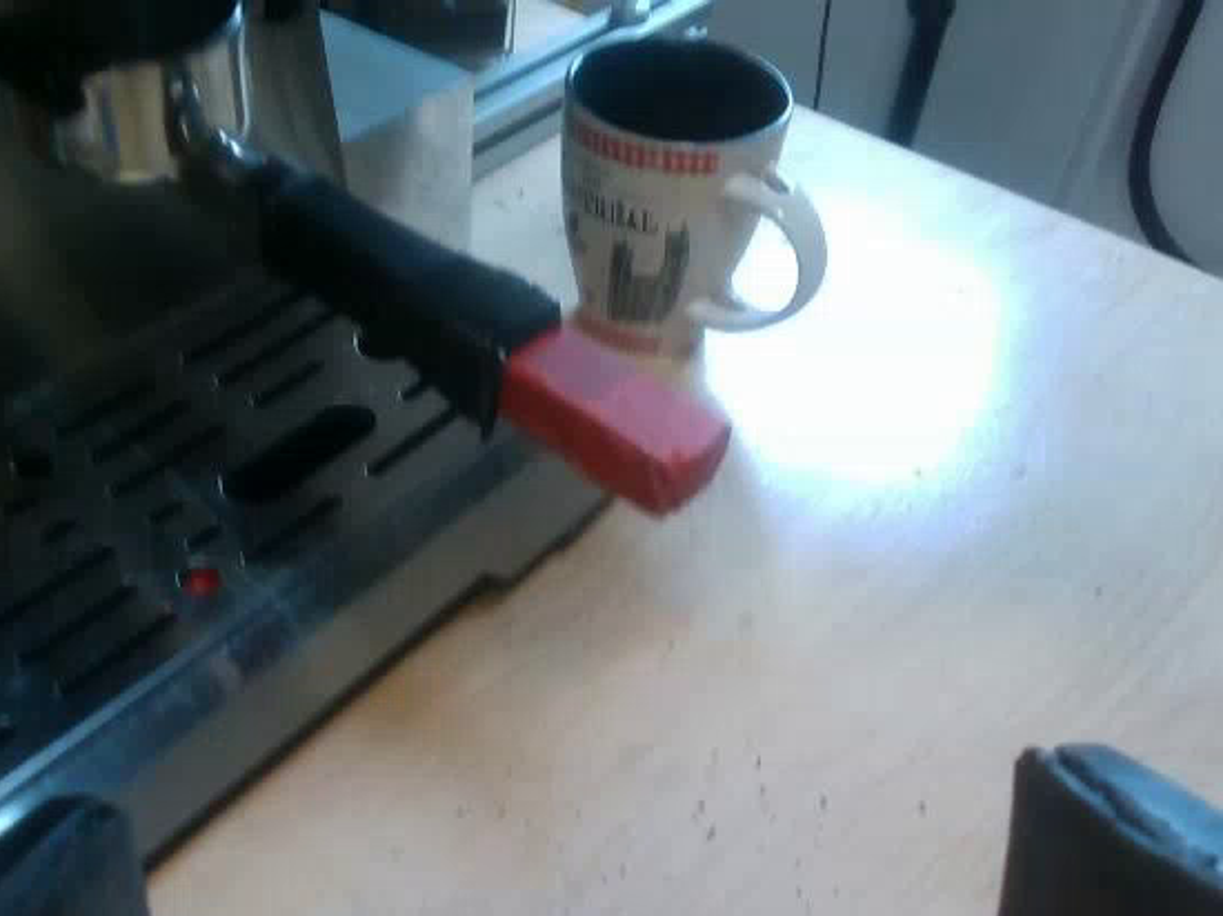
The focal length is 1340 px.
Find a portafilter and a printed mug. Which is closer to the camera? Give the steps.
Portafilter: at (134, 112), depth ≈ 30.9 cm
Printed mug: at (657, 201), depth ≈ 46.5 cm
Depths: 30.9 < 46.5
Answer: portafilter
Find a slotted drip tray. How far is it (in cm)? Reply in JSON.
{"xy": [67, 601], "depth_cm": 35.0}
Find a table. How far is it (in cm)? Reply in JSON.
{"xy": [779, 734], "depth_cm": 40.4}
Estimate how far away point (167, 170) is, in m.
0.320
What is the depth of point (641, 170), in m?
0.457
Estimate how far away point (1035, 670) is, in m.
0.429
